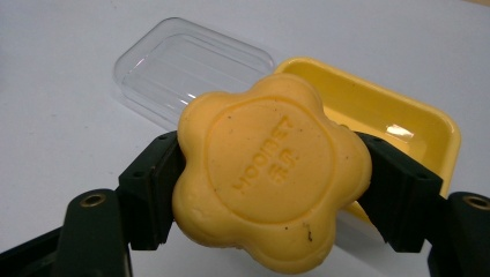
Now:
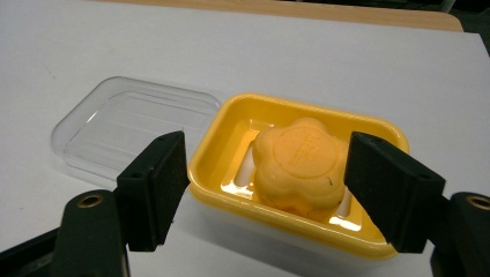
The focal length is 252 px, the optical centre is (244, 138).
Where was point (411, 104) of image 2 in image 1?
[476, 99]
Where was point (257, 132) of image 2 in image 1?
hidden
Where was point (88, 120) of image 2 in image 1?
[145, 57]
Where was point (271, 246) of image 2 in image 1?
hidden
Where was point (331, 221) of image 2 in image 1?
hidden
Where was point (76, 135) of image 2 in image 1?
[134, 69]
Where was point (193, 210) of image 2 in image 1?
hidden
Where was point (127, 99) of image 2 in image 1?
[183, 42]
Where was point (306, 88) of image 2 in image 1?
[364, 62]
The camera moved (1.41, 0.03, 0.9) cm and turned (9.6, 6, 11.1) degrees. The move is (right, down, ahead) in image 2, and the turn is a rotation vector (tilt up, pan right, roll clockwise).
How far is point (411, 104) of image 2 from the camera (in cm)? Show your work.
In image 1: (476, 99)
Lens distortion: small
Corrected for the turn = (476, 99) rotated by (-9.6, -6, -11.1) degrees = (420, 106)
Disparity in x = 420 - 411 = 9 px, too small to triangulate
Depth by eye ≈ 22.8 cm
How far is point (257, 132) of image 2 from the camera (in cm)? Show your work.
In image 1: hidden, so can't triangulate
Depth by eye ≈ 20.5 cm
